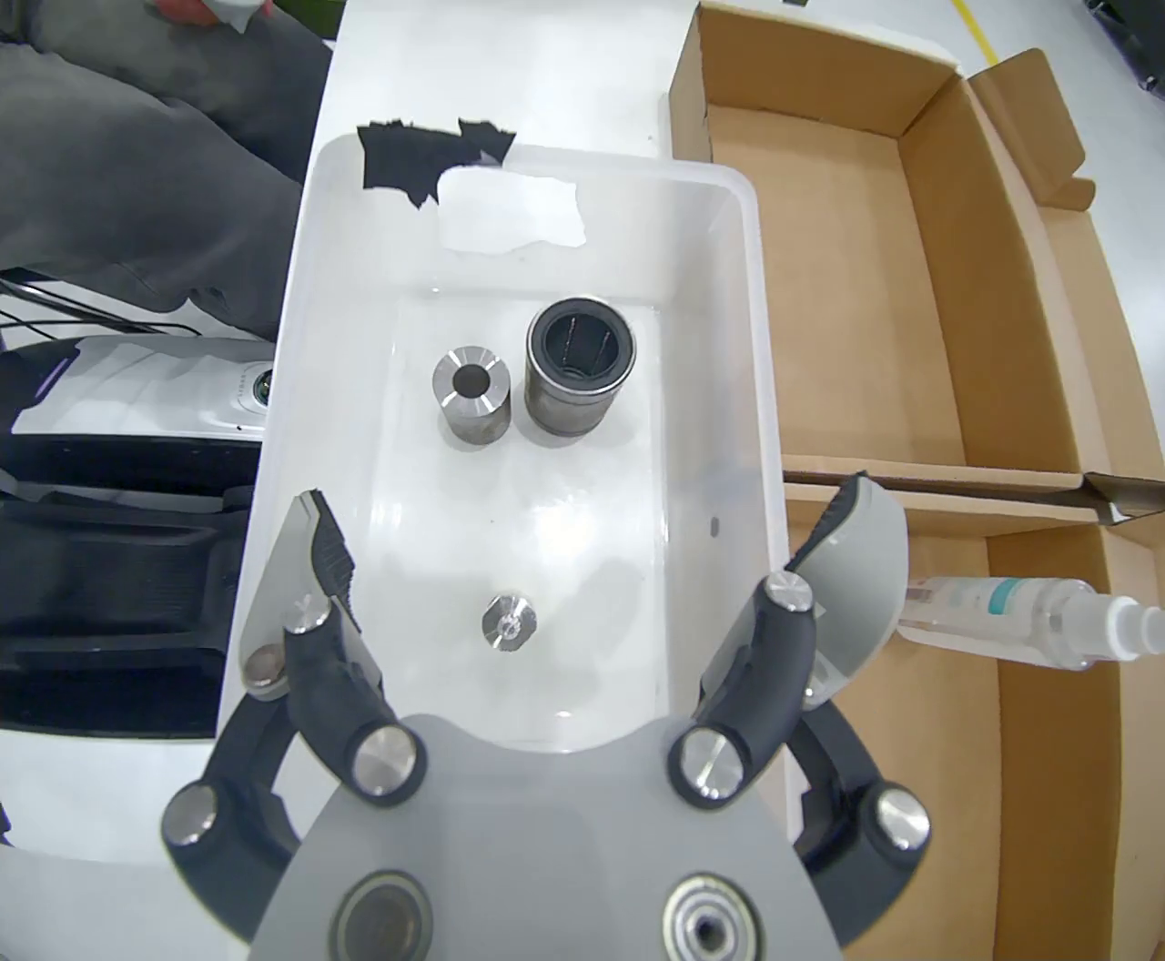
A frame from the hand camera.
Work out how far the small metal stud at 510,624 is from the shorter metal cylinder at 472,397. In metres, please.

0.11

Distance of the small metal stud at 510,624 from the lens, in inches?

8

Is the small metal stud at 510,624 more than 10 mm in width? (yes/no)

yes

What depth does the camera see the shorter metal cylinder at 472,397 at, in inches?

9

